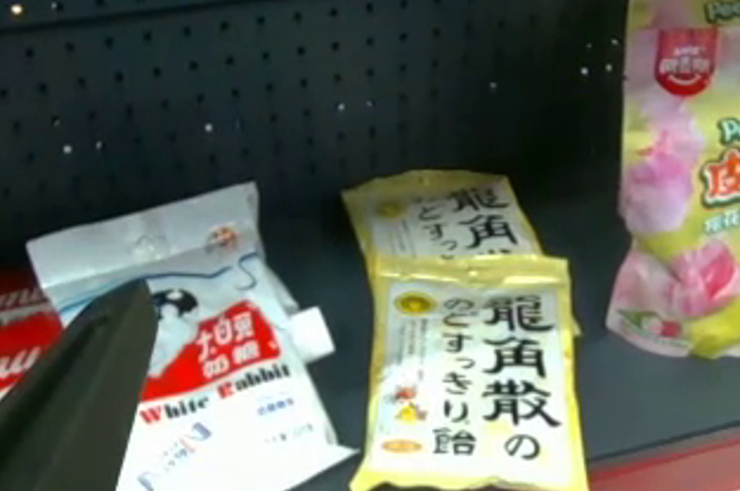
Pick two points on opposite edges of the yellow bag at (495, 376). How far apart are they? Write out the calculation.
Actual span ≈ 12.2 cm
Endpoints: (372, 376), (573, 376)
Apparent span = 573 − 372 = 201 px
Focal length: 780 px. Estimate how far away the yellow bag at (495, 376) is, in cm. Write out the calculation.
Depth = focal length × actual span / apparent span = 780 × 12.2 / 201 = 47.3 cm
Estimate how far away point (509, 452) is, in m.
0.437
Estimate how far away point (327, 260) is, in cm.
57.5
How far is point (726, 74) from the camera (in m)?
0.429
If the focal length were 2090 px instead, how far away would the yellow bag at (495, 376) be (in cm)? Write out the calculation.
Depth = focal length × actual span / apparent span = 2090 × 12.2 / 201 = 126.9 cm
